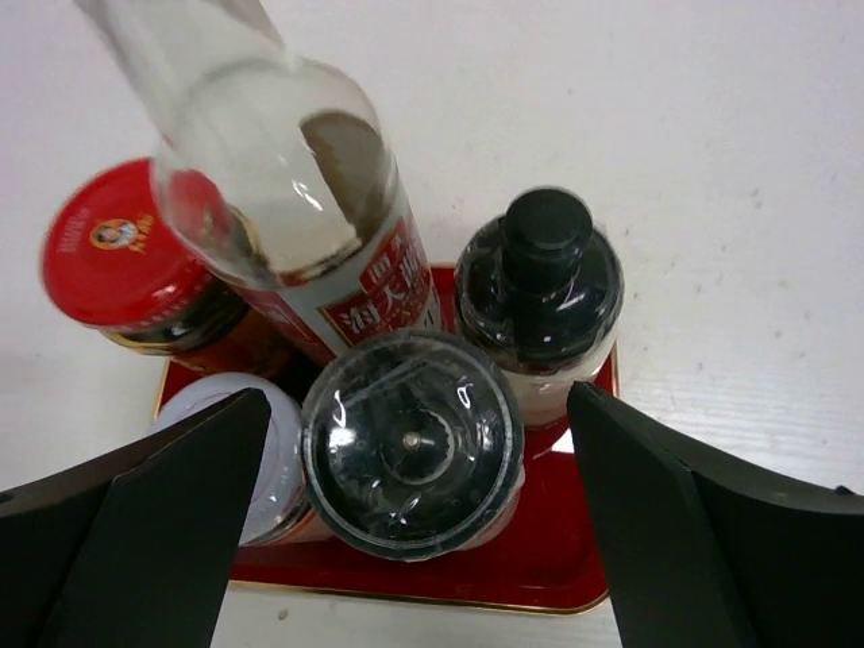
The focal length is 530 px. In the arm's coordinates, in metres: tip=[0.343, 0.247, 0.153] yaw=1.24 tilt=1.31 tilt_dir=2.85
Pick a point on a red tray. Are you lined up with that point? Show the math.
Red tray: at (547, 555)
Where the gripper would land if lowered vertically: (416, 397)
Offset right in the image ≈ 0.037 m
Offset up in the image ≈ -0.038 m
Image right, in the arm's axes = (cos(yaw), sin(yaw)) = (cos(1.24), sin(1.24)) = (0.325, 0.946)
Image up, in the arm's axes = (-sin(yaw), cos(yaw)) = (-0.946, 0.325)
Move = offset right × image right + offset up × image up = 0.037 × (0.325, 0.946) + (-0.038) × (-0.946, 0.325) = (0.048, 0.023) m
Goal = tip + move = (0.343, 0.247) + (0.048, 0.023) = (0.391, 0.270) m
Distance to move = √(0.048² + 0.023²) = 0.053 m
Lined up (within 0.02 m)? 0.053 ≥ 0.02, so no
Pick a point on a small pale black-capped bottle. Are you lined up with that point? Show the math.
Small pale black-capped bottle: at (540, 277)
Where the gripper would land if lowered vertically: (416, 397)
Offset right in the image ≈ 0.038 m
Offset up in the image ≈ 0.034 m
Image right, in the arm's axes = (cos(yaw), sin(yaw)) = (cos(1.24), sin(1.24)) = (0.325, 0.946)
Image up, in the arm's axes = (-sin(yaw), cos(yaw)) = (-0.946, 0.325)
Move = offset right × image right + offset up × image up = 0.038 × (0.325, 0.946) + 0.034 × (-0.946, 0.325) = (-0.020, 0.047) m
Goal = tip + move = (0.343, 0.247) + (-0.020, 0.047) = (0.323, 0.294) m
Distance to move = √((-0.020)² + 0.047²) = 0.051 m
Lined up (within 0.02 m)? 0.051 ≥ 0.02, so no
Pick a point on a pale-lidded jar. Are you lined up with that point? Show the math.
Pale-lidded jar: at (276, 467)
Where the gripper would land if lowered vertically: (416, 397)
Offset right in the image ≈ -0.054 m
Offset up in the image ≈ -0.012 m
Image right, in the arm's axes = (cos(yaw), sin(yaw)) = (cos(1.24), sin(1.24)) = (0.325, 0.946)
Image up, in the arm's axes = (-sin(yaw), cos(yaw)) = (-0.946, 0.325)
Move = offset right × image right + offset up × image up = -0.054 × (0.325, 0.946) + (-0.012) × (-0.946, 0.325) = (-0.006, -0.055) m
Goal = tip + move = (0.343, 0.247) + (-0.006, -0.055) = (0.337, 0.192) m
Distance to move = √((-0.006)² + (-0.055)²) = 0.055 m
Lined up (within 0.02 m)? 0.055 ≥ 0.02, so no
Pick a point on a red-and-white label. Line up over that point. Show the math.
Red-and-white label: at (382, 292)
Where the gripper would land if lowered vertically: (416, 397)
Offset right in the image ≈ -0.010 m
Offset up in the image ≈ 0.033 m
Image right, in the arm's axes = (cos(yaw), sin(yaw)) = (cos(1.24), sin(1.24)) = (0.325, 0.946)
Image up, in the arm's axes = (-sin(yaw), cos(yaw)) = (-0.946, 0.325)
Move = offset right × image right + offset up × image up = -0.010 × (0.325, 0.946) + 0.033 × (-0.946, 0.325) = (-0.034, 0.001) m
Goal = tip + move = (0.343, 0.247) + (-0.034, 0.001) = (0.309, 0.248) m
Distance to move = √((-0.034)² + 0.001²) = 0.034 m
Lined up before moving (within 0.02 m)? 0.034 ≥ 0.02, so no
